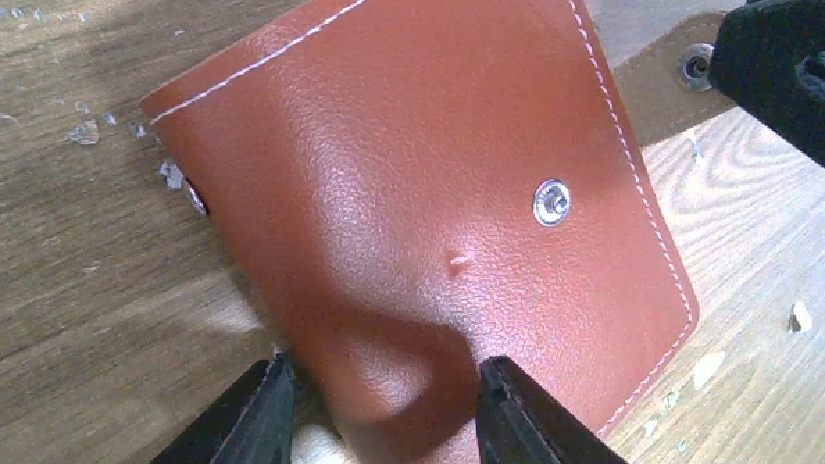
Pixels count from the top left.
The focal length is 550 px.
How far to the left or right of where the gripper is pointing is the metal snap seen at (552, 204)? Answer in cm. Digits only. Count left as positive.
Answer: -3.2
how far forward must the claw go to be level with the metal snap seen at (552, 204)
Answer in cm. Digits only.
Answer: 2.0
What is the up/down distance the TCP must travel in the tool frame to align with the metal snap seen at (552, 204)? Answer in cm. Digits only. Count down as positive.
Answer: -2.7
